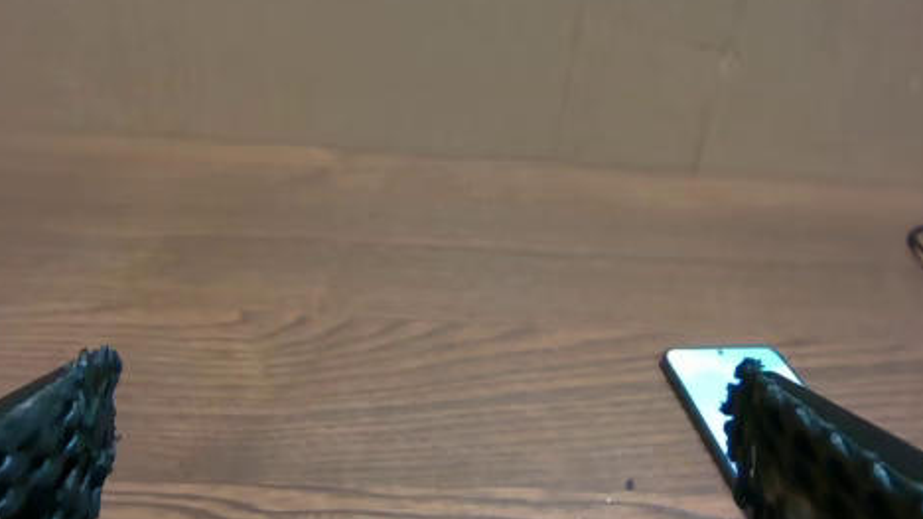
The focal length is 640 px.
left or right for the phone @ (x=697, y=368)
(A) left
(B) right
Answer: (B)
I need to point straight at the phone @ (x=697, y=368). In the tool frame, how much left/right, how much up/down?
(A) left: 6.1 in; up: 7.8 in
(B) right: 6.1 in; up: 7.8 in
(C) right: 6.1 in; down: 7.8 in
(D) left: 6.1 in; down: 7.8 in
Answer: (C)
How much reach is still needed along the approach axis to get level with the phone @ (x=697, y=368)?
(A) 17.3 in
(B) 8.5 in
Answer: (B)
